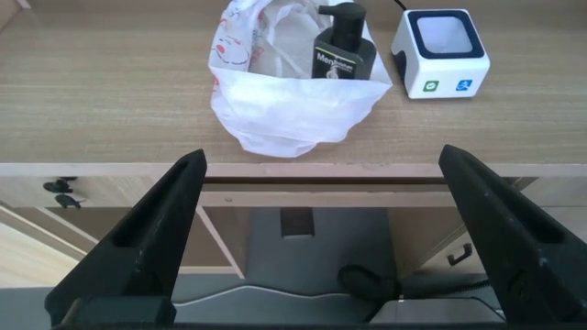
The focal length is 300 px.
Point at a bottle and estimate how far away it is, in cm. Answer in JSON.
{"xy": [345, 53], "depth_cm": 31.2}
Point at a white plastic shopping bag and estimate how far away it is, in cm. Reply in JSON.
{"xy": [286, 111], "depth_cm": 31.9}
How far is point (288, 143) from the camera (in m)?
0.346
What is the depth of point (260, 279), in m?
0.966
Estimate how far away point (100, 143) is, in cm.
36.6
